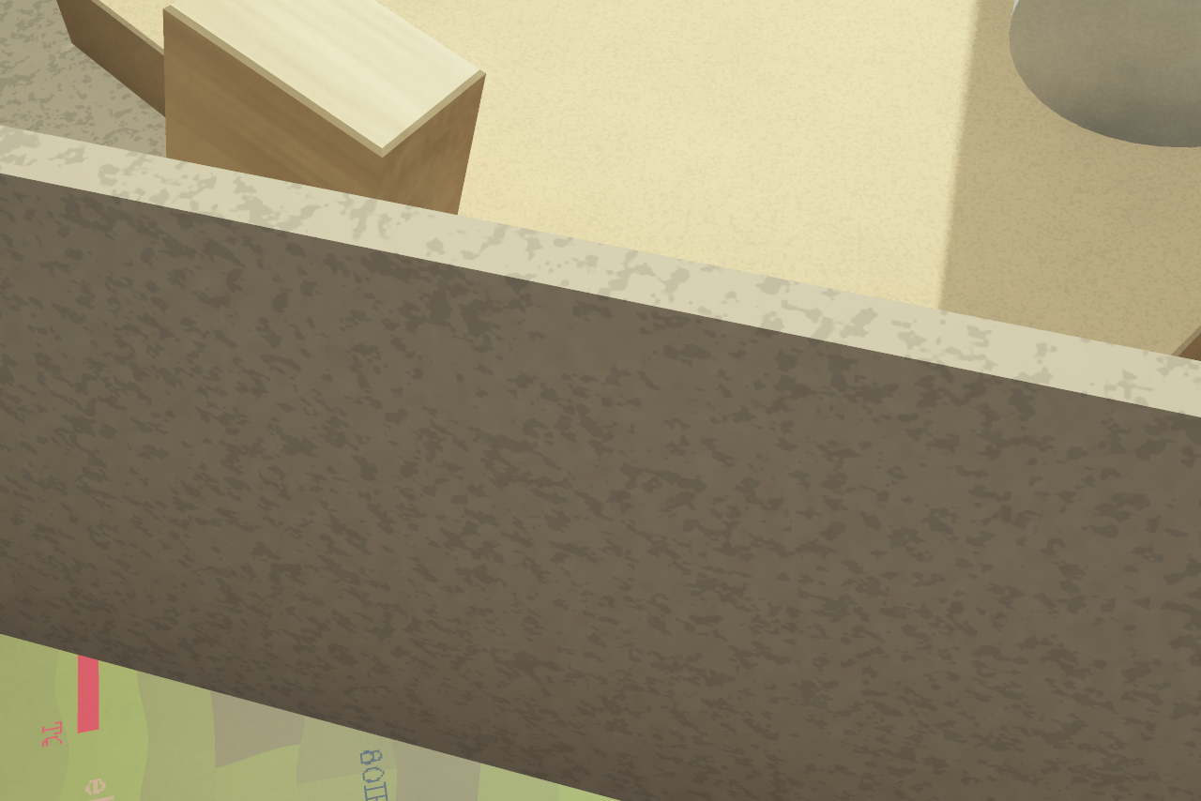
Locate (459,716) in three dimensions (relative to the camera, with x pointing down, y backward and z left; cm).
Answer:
(4.9, -24.0, 2.2)

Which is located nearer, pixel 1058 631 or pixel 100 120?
pixel 1058 631

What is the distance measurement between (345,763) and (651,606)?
0.264ft

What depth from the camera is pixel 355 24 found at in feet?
0.825

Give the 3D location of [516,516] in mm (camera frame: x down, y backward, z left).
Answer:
(14, -190, 10)

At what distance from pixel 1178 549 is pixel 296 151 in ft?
0.499

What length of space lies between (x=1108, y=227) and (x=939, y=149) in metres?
0.036

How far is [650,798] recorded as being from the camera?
0.243m

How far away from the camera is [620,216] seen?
0.955 ft

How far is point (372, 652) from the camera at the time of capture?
231mm

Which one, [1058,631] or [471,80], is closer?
[1058,631]

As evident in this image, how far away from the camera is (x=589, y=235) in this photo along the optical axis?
0.945 ft

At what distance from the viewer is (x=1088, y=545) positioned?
0.161 meters

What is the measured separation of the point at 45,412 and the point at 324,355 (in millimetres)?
51

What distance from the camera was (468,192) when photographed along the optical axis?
0.971ft

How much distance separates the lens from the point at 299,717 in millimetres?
257

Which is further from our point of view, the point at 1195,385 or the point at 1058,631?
the point at 1058,631
